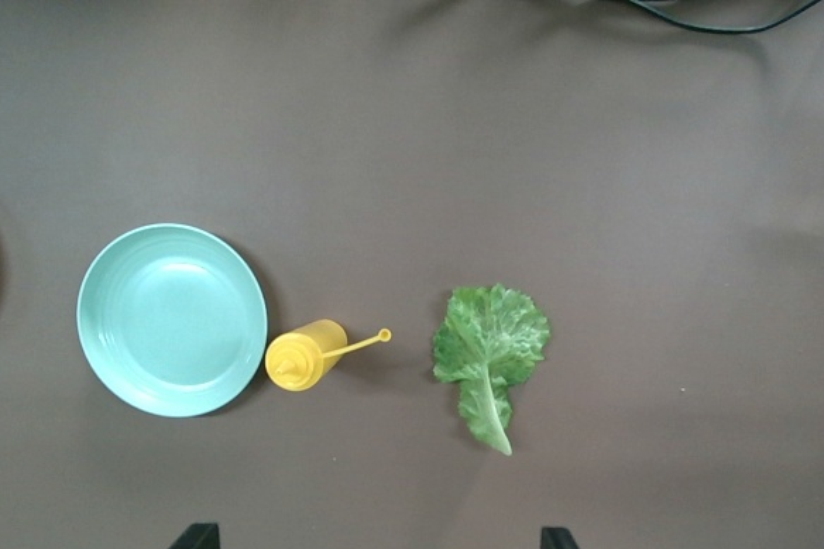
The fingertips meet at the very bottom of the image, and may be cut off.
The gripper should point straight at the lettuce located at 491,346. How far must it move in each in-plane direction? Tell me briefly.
I'd say 0.087 metres to the right and 0.008 metres up.
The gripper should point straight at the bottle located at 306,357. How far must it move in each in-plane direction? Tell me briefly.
I'd say 0.077 metres to the left and 0.015 metres up.
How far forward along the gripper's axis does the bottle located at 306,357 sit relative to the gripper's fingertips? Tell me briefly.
Close to 0.275 metres.
